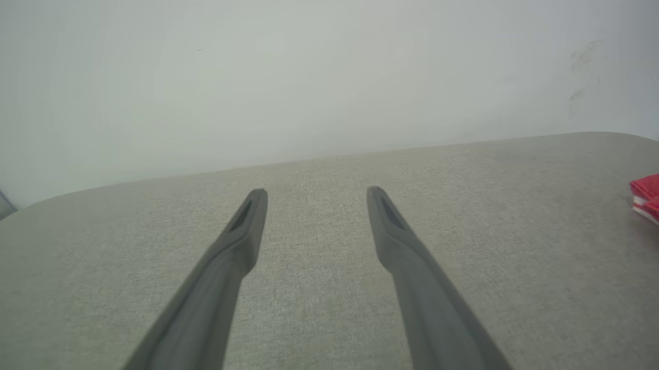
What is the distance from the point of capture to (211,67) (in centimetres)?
46.7

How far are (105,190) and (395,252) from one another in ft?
1.478

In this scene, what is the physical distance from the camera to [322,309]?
0.175 metres

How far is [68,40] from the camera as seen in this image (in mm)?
416

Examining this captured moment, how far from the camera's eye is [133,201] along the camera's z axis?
0.319 meters

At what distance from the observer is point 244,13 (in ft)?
1.417

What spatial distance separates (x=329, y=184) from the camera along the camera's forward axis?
0.319 m

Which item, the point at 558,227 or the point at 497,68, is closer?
the point at 558,227

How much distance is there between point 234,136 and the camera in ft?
1.761

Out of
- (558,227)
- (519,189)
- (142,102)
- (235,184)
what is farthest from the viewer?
(142,102)

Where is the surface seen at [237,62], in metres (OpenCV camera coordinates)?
(-0.175, -0.216, 0.470)

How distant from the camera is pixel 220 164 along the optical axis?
1.849 feet

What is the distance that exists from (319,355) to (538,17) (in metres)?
0.706

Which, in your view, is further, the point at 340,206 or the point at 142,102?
the point at 142,102

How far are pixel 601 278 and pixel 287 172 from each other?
331mm

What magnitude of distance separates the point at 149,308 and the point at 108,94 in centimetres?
48.7

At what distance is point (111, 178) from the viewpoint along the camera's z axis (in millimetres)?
552

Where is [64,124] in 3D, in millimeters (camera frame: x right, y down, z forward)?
(-547, -107, 485)

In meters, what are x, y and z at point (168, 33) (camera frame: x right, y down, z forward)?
(-0.288, -0.255, 0.433)

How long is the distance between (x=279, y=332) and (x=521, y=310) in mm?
164

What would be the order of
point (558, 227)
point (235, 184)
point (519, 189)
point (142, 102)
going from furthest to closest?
point (142, 102)
point (235, 184)
point (519, 189)
point (558, 227)

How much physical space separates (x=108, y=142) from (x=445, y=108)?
735 mm

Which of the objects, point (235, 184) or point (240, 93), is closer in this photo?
point (235, 184)
